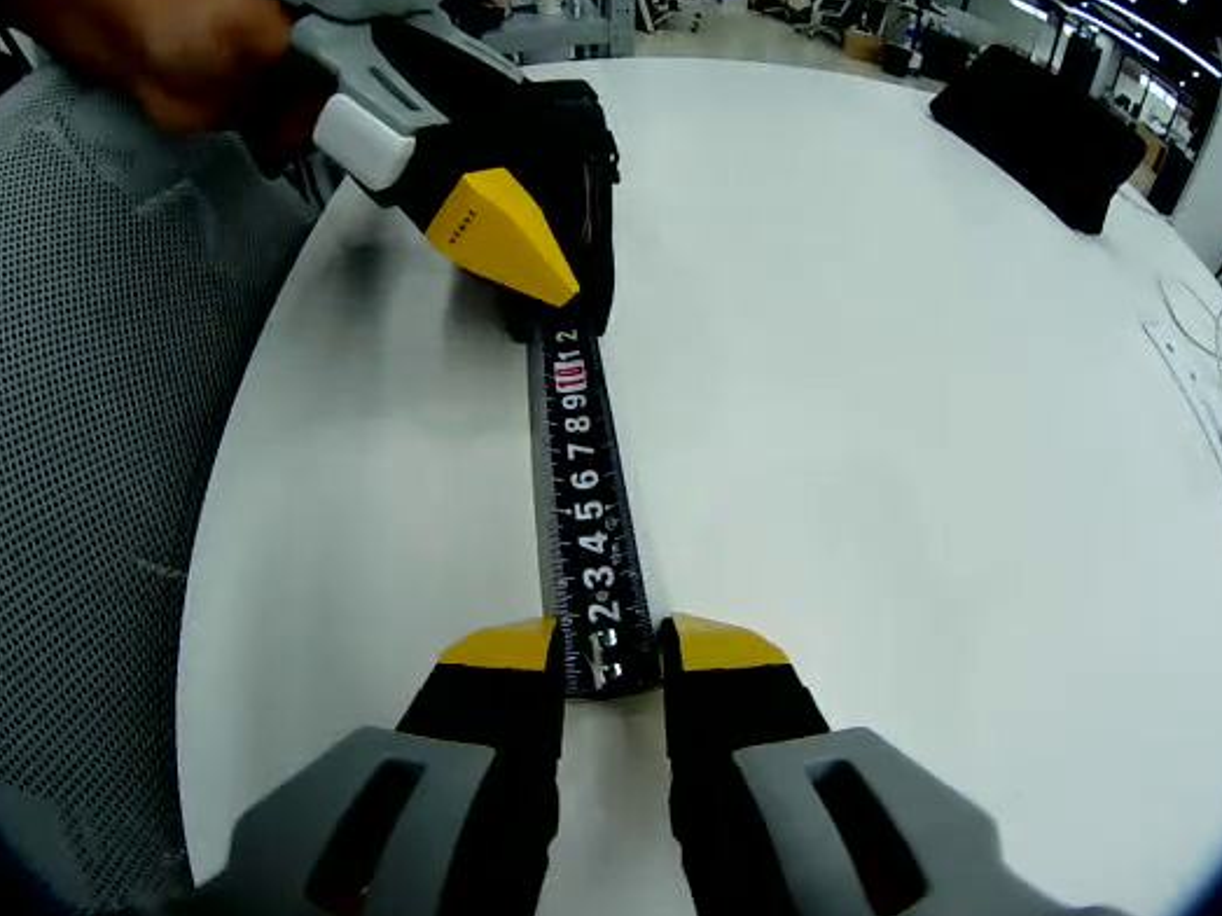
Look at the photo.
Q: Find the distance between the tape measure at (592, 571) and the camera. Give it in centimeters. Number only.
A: 12.4
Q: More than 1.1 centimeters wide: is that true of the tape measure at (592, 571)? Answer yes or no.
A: Yes
